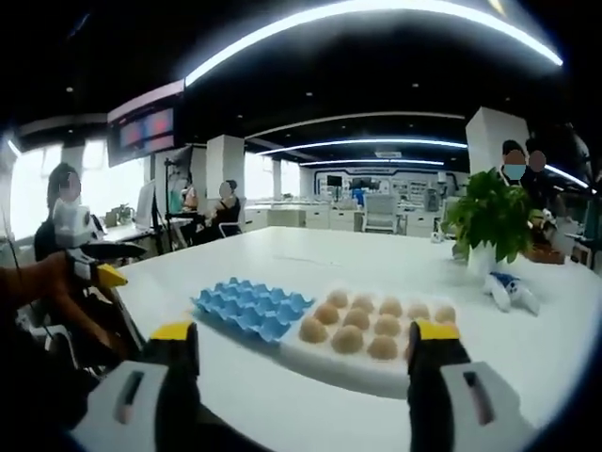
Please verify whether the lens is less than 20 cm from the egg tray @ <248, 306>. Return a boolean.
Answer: False
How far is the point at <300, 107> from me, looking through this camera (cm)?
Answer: Maybe 326.0 cm.
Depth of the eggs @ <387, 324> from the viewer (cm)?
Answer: Depth: 25.8 cm.
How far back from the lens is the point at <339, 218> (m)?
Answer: About 2.881 m from the camera.
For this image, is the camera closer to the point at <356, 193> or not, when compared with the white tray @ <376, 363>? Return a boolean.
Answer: False
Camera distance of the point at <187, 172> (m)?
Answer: 1.651 m or so.
